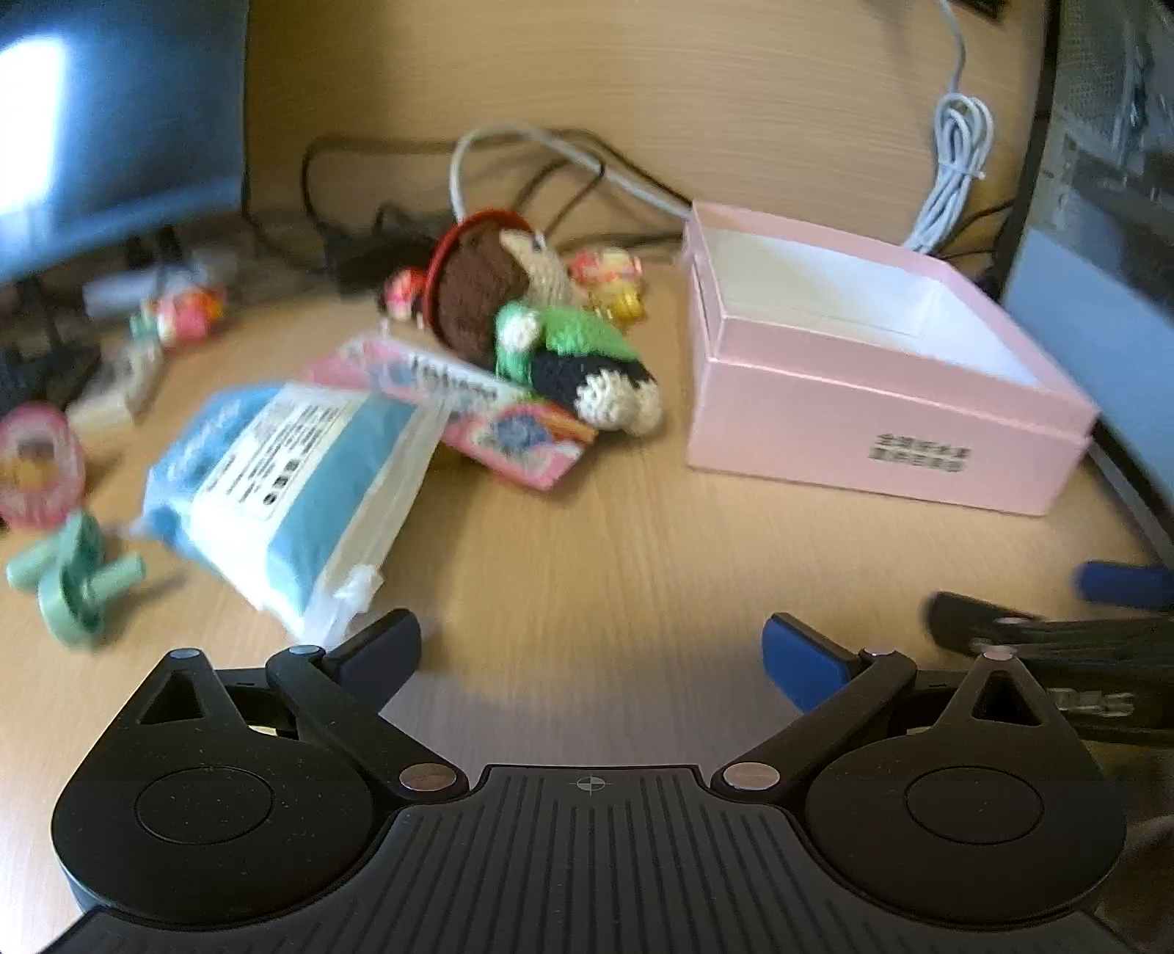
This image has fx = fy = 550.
(1) How long is it, the green toy at <564, 352>?
A) 49 millimetres
B) 74 millimetres
Solution: B)
(2) I'm trying to tell which is farther from the camera, the pink box or the blue pack.
A) the blue pack
B) the pink box
Solution: B)
